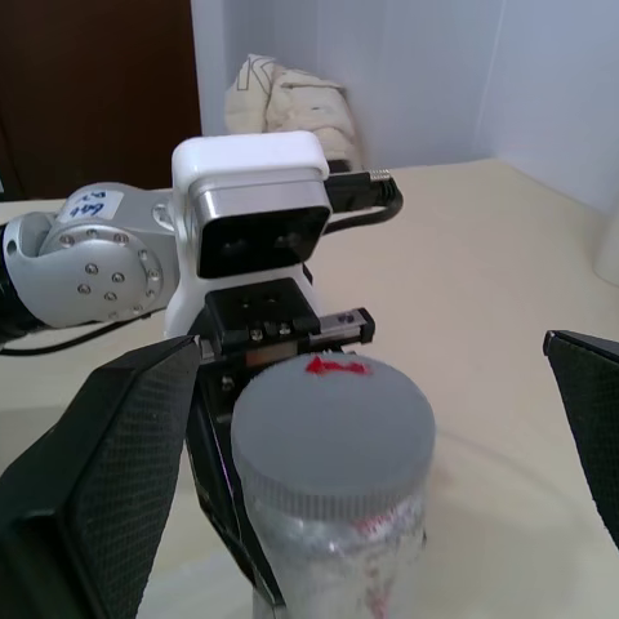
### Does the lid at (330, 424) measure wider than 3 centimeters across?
Yes.

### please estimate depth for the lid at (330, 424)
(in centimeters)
11.6 centimeters.

